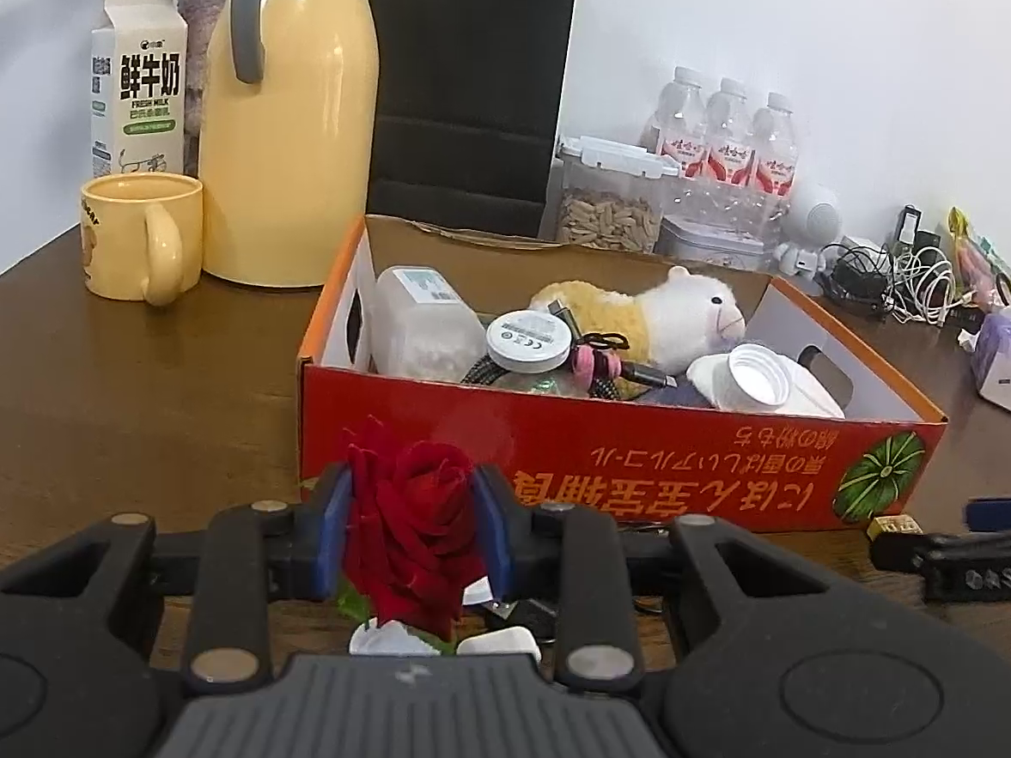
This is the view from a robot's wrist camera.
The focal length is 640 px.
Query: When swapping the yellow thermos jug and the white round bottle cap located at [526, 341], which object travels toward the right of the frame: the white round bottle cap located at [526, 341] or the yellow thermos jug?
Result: the yellow thermos jug
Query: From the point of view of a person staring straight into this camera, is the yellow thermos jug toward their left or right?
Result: right
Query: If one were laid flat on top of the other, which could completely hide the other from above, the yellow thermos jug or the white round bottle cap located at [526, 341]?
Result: the yellow thermos jug
